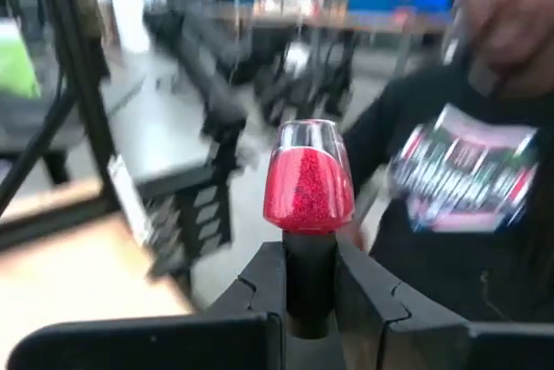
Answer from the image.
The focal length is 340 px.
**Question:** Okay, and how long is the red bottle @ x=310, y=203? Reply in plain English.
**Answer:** 0.031 m end to end.

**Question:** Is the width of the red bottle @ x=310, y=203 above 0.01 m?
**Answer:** yep

